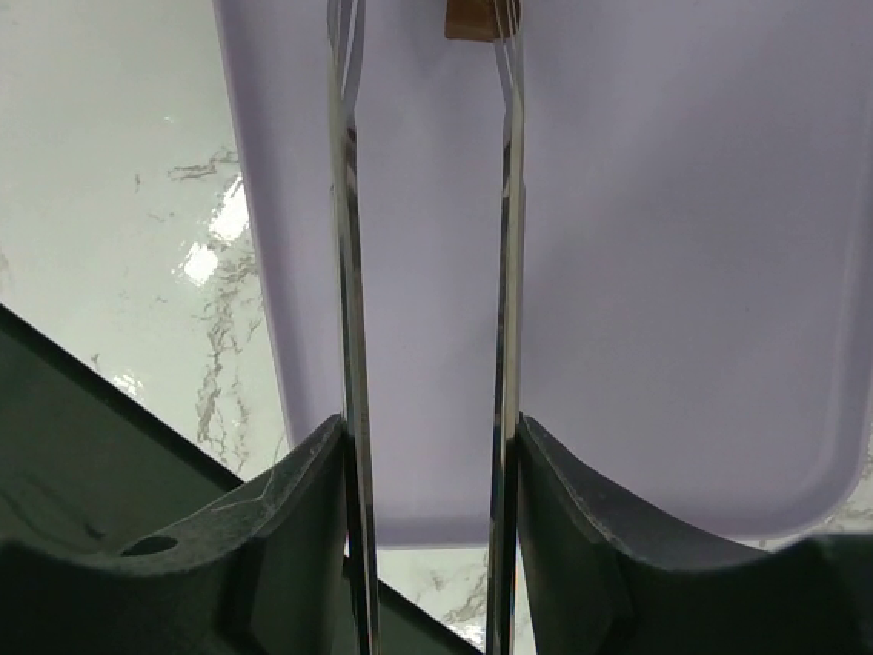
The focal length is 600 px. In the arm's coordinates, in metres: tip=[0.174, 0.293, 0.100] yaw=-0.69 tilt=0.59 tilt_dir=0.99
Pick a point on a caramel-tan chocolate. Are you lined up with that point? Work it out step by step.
Caramel-tan chocolate: pixel (469, 20)
Where the gripper would land: (449, 336)
Error right in the picture ~ 0.007 m
Error up in the picture ~ 0.107 m
Picture right, in the arm's axes = (cos(yaw), sin(yaw)) = (cos(-0.69), sin(-0.69)) = (0.771, -0.637)
Picture up, in the arm's axes = (-sin(yaw), cos(yaw)) = (0.637, 0.771)
Move = error right * picture right + error up * picture up = 0.007 * (0.771, -0.637) + 0.107 * (0.637, 0.771) = (0.074, 0.078) m
Goal = tip + move = (0.174, 0.293) + (0.074, 0.078) = (0.248, 0.371) m
Distance to move = sqrt(0.074**2 + 0.078**2) = 0.108 m
Lined up (within 0.02 m)? 0.108 >= 0.02, so no
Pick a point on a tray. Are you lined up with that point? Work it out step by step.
Tray: pixel (723, 120)
Where the gripper would land: (449, 336)
Error right in the picture ~ 0.093 m
Error up in the picture ~ 0.078 m
Picture right, in the arm's axes = (cos(yaw), sin(yaw)) = (cos(-0.69), sin(-0.69)) = (0.771, -0.637)
Picture up, in the arm's axes = (-sin(yaw), cos(yaw)) = (0.637, 0.771)
Move = error right * picture right + error up * picture up = 0.093 * (0.771, -0.637) + 0.078 * (0.637, 0.771) = (0.121, 0.001) m
Goal = tip + move = (0.174, 0.293) + (0.121, 0.001) = (0.295, 0.294) m
Distance to move = sqrt(0.121**2 + 0.001**2) = 0.121 m
Lined up (within 0.02 m)? 0.121 >= 0.02, so no
